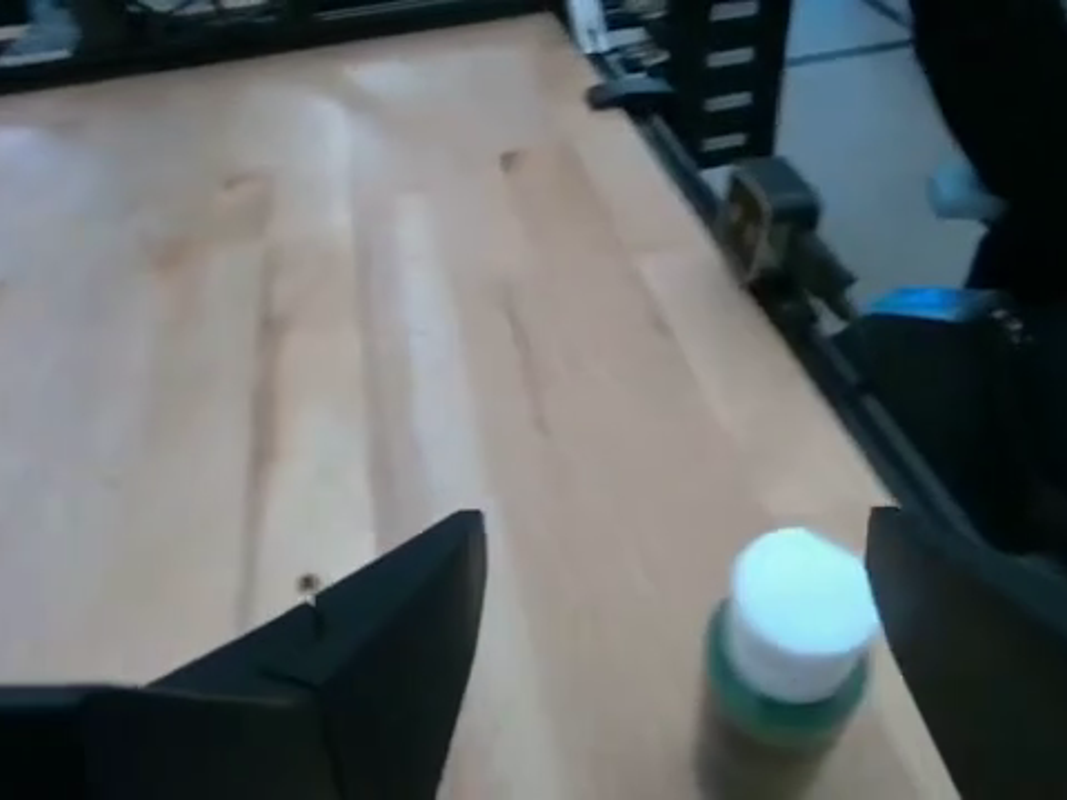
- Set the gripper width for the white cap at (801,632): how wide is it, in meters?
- 0.025 meters wide.
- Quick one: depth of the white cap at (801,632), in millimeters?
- It's 124 millimeters away.
